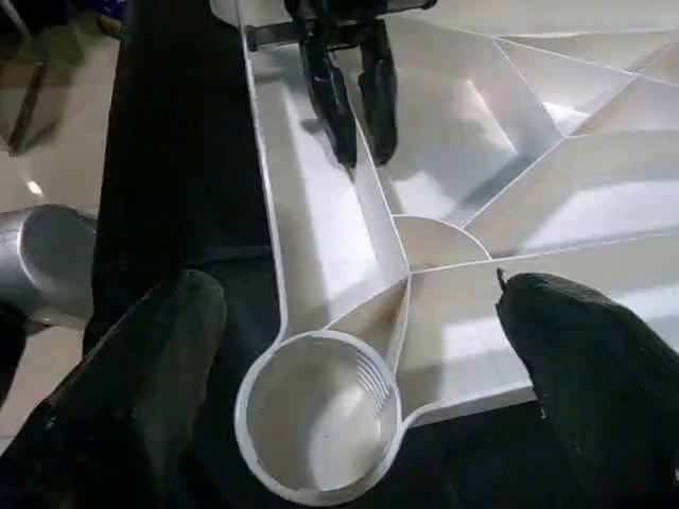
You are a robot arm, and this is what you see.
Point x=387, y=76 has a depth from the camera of 10 inches.
